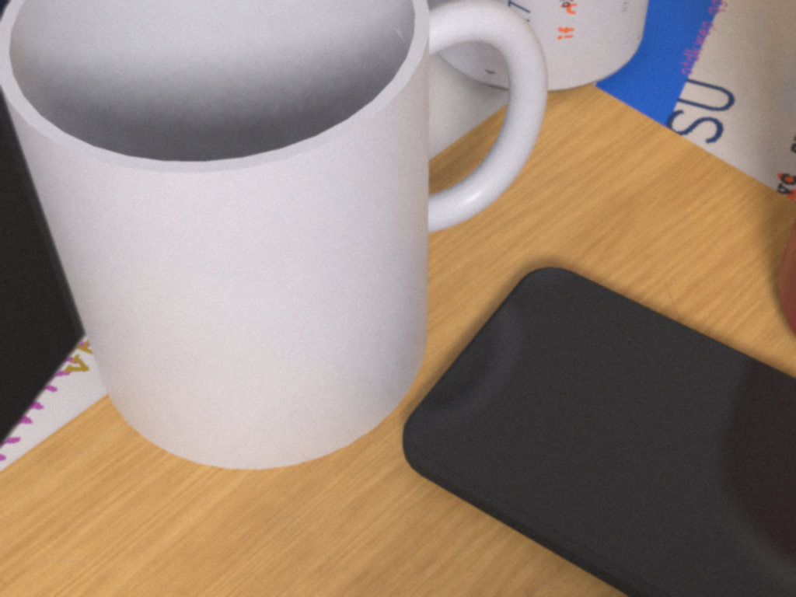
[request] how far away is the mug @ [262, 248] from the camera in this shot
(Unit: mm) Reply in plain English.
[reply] From the look of it, the mug @ [262, 248] is 244 mm from the camera.
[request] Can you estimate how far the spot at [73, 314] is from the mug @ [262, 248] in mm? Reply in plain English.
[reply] The direct distance between the mug @ [262, 248] and the spot at [73, 314] works out to 1312 mm.
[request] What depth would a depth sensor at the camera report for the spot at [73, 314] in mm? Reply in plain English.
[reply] Relative to the camera, the spot at [73, 314] sits at a depth of 1501 mm.
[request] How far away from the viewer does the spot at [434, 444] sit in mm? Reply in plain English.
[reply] The estimated depth of the spot at [434, 444] from the camera is 300 mm.
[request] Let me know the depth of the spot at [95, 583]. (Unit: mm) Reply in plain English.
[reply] Seen from the camera, the spot at [95, 583] lies at a depth of 286 mm.
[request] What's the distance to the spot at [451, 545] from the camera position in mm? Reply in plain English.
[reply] The camera is separated from the spot at [451, 545] by 291 mm.
